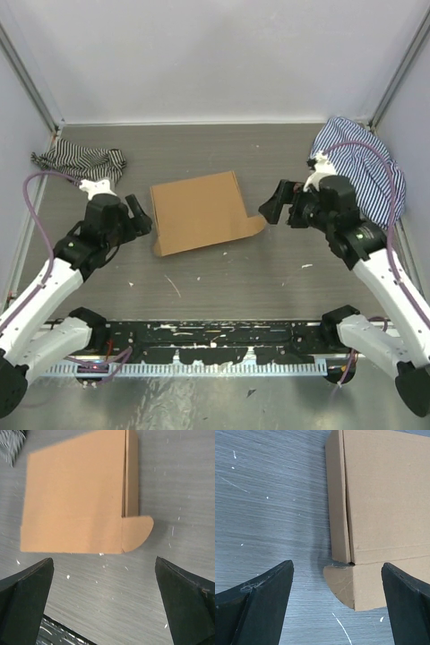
If the gripper moves 0.23 metres in the direction it points, is it still short of the box at column 408, row 514, or not? Write 1 for yes and 0 for no.

0

For alignment with the box at column 408, row 514, is a left correction of the hand required? Write 1 for yes and 0 for no.

0

